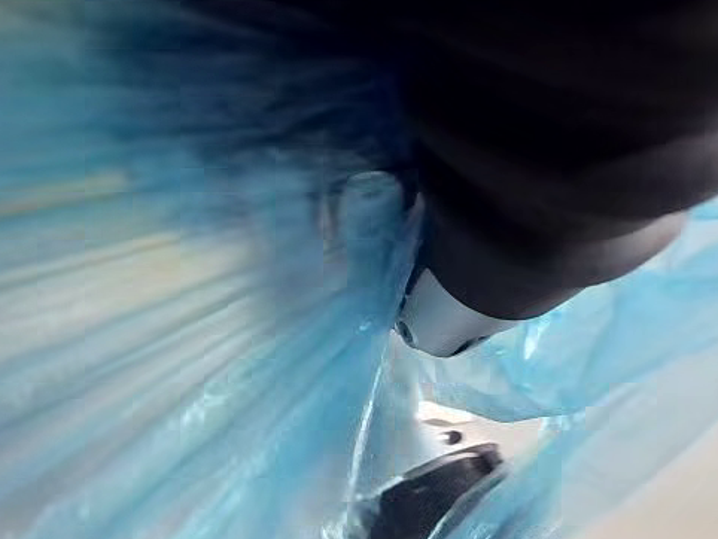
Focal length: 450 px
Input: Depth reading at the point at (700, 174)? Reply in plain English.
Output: The depth of the point at (700, 174) is 2.3 inches.
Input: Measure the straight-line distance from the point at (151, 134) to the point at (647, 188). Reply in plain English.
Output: distance from the point at (151, 134) to the point at (647, 188) is roughly 4.0 inches
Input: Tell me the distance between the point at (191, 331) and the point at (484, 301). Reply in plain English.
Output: In the real scene, the point at (191, 331) and the point at (484, 301) are separated by 2.8 inches, point to point.
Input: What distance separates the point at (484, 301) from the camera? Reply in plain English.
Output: The point at (484, 301) appears at a camera distance of 3.9 inches.
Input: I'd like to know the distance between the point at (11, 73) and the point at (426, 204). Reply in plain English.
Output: The Euclidean distance from the point at (11, 73) to the point at (426, 204) measures 3.5 inches.
